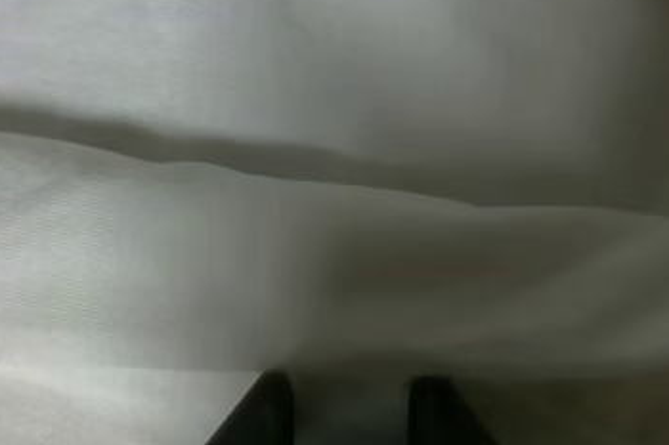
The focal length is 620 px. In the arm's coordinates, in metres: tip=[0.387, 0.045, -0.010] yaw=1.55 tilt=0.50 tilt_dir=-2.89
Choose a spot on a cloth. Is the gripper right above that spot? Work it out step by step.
Cloth: pixel (360, 117)
Going straight down, the gripper lands at: (352, 412)
Offset right in the picture ≈ 0.001 m
Offset up in the picture ≈ 0.046 m
Picture right, in the arm's axes = (cos(yaw), sin(yaw)) = (cos(1.55), sin(1.55)) = (0.021, 1.000)
Picture up, in the arm's axes = (-sin(yaw), cos(yaw)) = (-1.000, 0.021)
Move = offset right × picture right + offset up × picture up = 0.001 × (0.021, 1.000) + 0.046 × (-1.000, 0.021) = (-0.046, 0.002) m
Target = tip + move = (0.387, 0.045) + (-0.046, 0.002) = (0.341, 0.047) m
Length of the move = √((-0.046)² + 0.002²) = 0.046 m
Lined up (within 0.02 m)? 0.046 ≥ 0.02, so no
